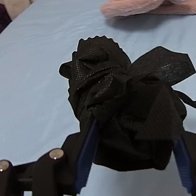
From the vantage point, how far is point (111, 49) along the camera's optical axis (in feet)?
0.476

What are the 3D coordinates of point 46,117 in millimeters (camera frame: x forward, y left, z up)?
(382, 108, -43)

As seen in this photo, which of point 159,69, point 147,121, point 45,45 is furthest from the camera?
point 45,45

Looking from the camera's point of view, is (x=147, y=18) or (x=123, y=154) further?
(x=147, y=18)

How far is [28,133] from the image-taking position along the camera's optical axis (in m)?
0.371

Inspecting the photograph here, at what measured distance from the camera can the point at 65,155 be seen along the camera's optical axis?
8.3 centimetres

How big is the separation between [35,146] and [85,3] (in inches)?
20.30

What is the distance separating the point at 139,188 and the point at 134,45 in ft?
1.025

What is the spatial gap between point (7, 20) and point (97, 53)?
3.175 ft

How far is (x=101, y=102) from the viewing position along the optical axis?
11.6 centimetres

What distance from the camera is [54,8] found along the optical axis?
0.677m

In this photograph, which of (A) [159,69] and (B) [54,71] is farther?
(B) [54,71]

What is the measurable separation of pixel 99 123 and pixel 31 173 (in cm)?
5.1

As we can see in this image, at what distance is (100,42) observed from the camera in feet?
0.494

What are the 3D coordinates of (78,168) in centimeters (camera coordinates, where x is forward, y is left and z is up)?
(7.9, 0.9, -3.1)

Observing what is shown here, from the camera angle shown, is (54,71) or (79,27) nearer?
(54,71)

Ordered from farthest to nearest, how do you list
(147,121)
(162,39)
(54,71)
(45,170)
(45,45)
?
(45,45) → (54,71) → (162,39) → (147,121) → (45,170)

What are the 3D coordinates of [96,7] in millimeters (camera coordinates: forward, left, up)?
(584, 14, 302)

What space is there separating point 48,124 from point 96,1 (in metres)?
0.474

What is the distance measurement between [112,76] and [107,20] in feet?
1.464

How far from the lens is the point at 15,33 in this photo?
654 mm

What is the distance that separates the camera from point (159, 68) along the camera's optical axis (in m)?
0.131

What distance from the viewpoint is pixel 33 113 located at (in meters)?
0.399
